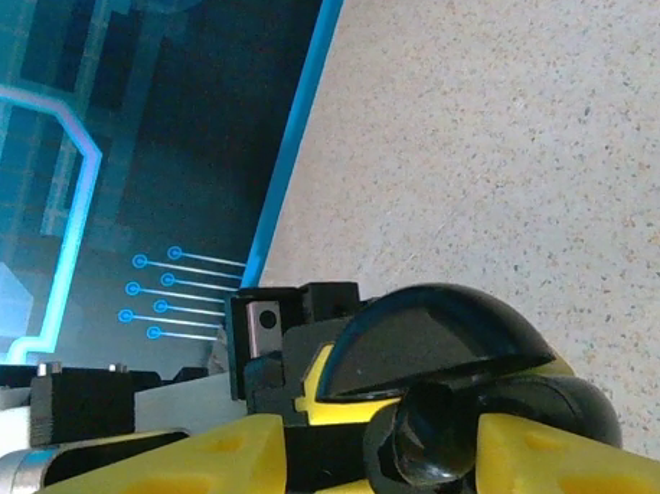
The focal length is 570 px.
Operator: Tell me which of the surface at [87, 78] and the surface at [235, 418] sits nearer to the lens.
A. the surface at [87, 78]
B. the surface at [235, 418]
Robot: B.
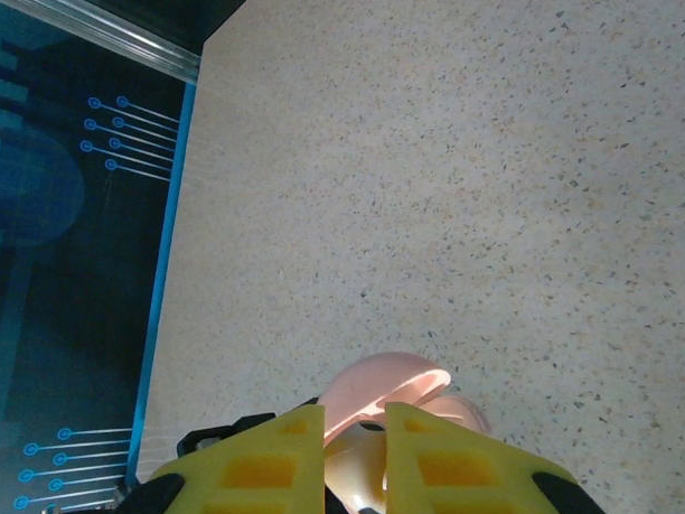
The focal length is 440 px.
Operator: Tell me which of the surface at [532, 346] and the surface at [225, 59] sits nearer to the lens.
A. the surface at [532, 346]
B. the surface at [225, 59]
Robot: A.
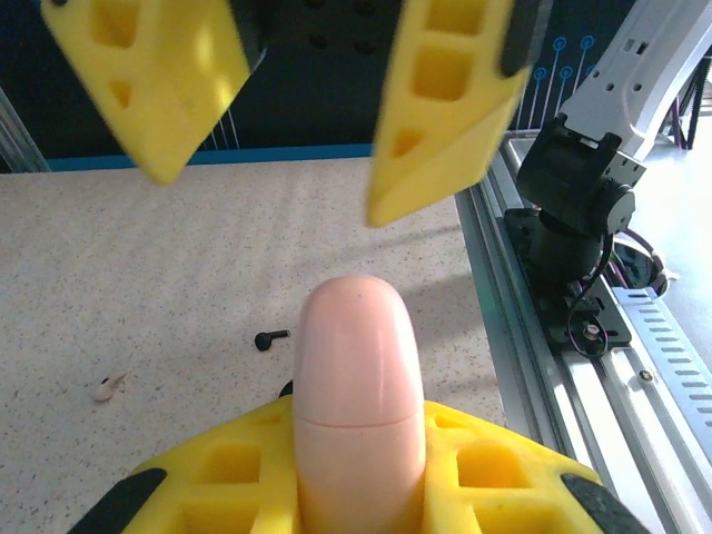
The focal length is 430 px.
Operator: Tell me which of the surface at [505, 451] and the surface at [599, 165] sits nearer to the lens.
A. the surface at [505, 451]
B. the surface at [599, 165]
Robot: A.
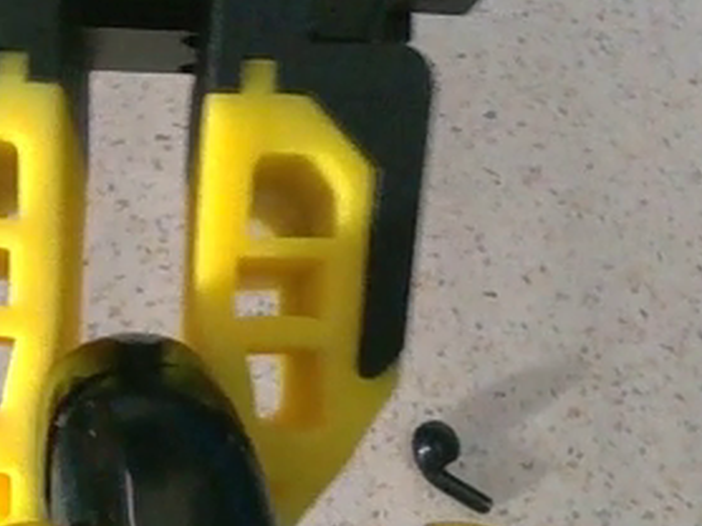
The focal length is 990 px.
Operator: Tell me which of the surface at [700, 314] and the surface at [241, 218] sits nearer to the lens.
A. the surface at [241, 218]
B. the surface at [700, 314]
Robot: A.
